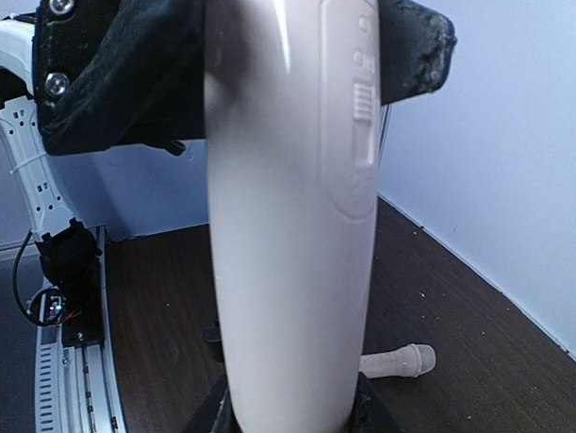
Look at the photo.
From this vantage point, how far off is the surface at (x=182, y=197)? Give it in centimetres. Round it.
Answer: 69
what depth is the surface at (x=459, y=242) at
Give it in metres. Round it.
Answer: 0.69
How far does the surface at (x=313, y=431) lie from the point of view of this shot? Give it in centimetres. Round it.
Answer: 6
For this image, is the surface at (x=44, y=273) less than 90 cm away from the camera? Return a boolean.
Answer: true
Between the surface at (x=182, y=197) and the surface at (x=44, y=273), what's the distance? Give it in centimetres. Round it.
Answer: 37
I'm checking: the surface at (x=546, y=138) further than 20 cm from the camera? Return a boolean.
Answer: true
